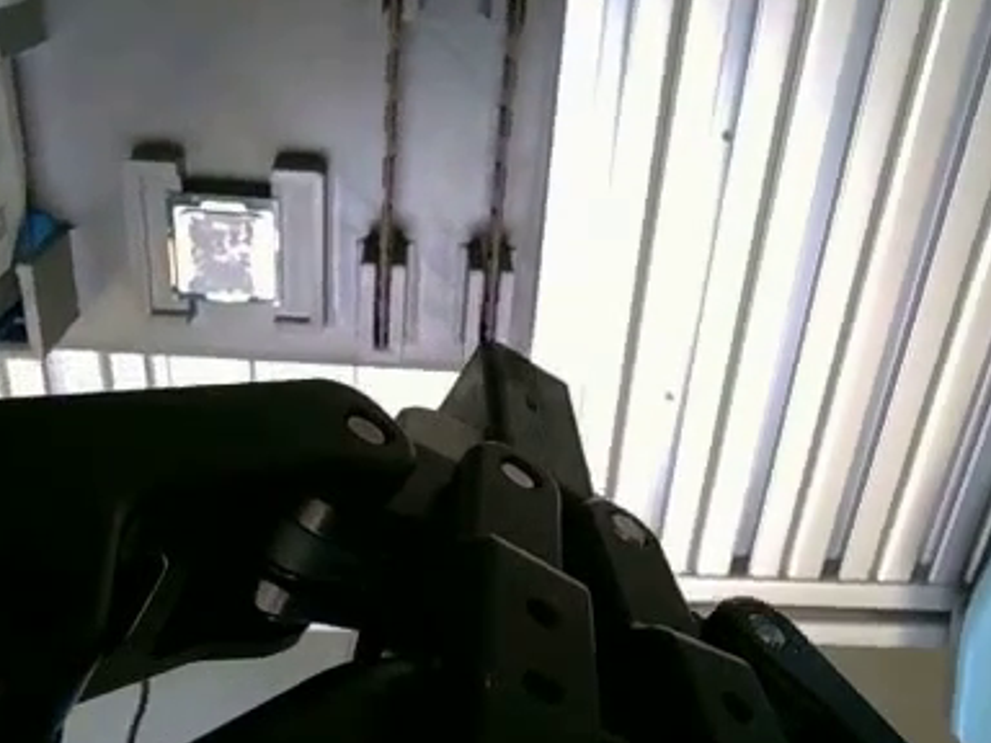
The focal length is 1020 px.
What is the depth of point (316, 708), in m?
0.080
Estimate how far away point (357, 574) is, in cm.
10.9
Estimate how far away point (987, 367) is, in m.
0.389
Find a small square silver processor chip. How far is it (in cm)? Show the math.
Position in the image: (225, 238)
Opposite edges: (169, 250), (277, 250)
Size in pixels = 277 − 169 = 108 px
True size ≈ 3.6 cm
Distance = focal length × true size ÷ size in pixels = 1020 × 3.6 ÷ 108 = 34.0 cm
